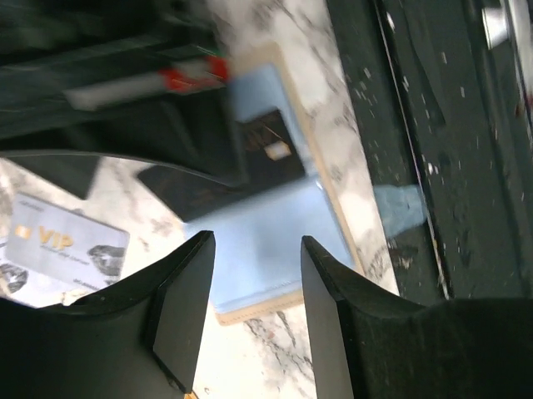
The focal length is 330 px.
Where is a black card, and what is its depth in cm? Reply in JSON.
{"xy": [266, 150], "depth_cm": 19.6}
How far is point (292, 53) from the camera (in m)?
0.192
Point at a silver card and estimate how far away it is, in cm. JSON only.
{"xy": [67, 245], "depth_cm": 23.4}
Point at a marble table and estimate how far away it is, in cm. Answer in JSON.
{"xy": [250, 366], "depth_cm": 23.2}
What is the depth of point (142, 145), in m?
0.145
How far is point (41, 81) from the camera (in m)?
0.091
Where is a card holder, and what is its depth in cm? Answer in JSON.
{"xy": [329, 220], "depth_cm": 20.2}
